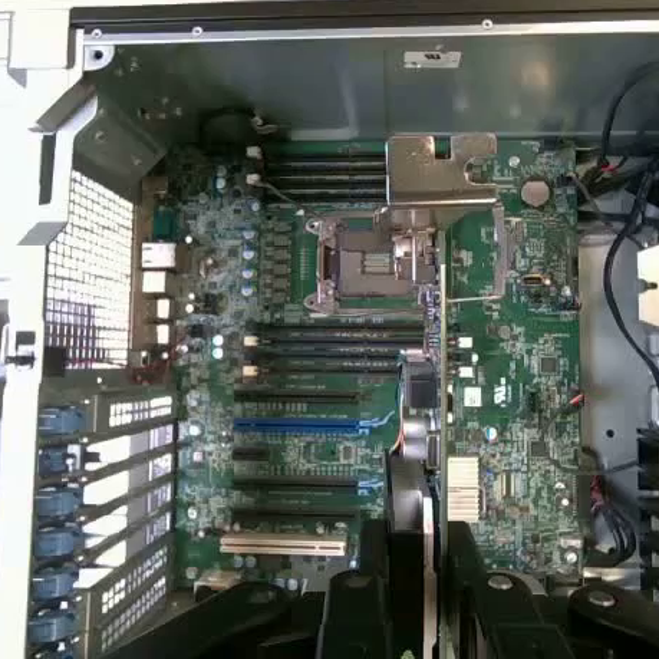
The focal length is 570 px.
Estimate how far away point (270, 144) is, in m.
0.41
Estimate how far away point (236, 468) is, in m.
0.40
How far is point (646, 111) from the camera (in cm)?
35.6
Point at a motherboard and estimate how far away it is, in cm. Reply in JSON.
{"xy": [303, 353], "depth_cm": 40.2}
